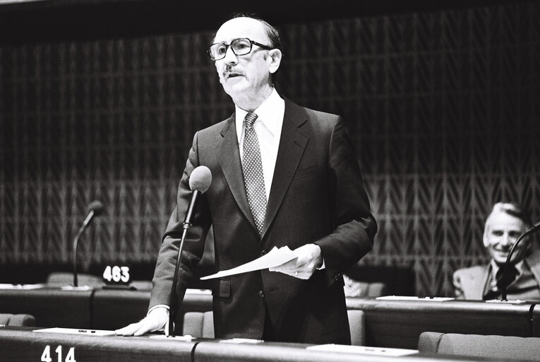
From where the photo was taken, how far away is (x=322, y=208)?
14.9 ft

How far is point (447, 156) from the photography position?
478 inches

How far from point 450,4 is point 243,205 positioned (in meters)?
7.26

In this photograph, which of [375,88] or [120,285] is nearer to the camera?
[120,285]

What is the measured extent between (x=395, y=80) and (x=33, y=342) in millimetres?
8511

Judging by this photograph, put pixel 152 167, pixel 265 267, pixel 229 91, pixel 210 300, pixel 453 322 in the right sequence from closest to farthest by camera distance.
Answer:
pixel 265 267
pixel 229 91
pixel 453 322
pixel 210 300
pixel 152 167

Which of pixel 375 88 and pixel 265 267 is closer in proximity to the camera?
pixel 265 267

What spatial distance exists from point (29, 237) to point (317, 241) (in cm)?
1077

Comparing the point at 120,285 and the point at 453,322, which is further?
the point at 120,285

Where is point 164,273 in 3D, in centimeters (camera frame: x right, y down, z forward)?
(-31, 27, 441)

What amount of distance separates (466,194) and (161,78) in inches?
132

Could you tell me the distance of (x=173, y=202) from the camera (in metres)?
13.8

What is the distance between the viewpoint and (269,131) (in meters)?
4.69

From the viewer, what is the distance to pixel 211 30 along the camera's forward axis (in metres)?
13.3

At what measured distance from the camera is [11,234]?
48.8ft

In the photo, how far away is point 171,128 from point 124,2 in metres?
2.88

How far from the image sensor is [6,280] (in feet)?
46.5

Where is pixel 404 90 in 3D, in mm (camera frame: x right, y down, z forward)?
(1101, -745, 12398)

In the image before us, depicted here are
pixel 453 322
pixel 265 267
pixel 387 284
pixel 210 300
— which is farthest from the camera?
pixel 387 284

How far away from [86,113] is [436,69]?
12.5ft

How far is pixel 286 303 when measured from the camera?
4391mm

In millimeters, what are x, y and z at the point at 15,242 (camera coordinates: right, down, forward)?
(-2504, 600, 14836)

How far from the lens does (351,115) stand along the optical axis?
41.6ft
